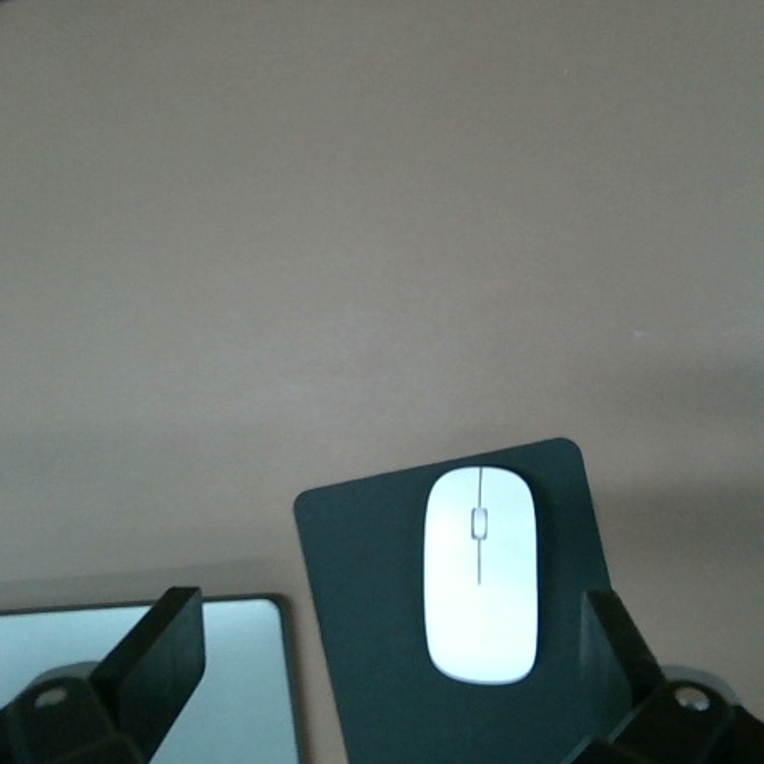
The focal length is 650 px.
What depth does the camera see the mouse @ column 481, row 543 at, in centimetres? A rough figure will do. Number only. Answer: 32
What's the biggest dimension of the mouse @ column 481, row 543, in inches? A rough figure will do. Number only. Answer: 4
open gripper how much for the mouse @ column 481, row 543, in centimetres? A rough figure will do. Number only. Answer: 6
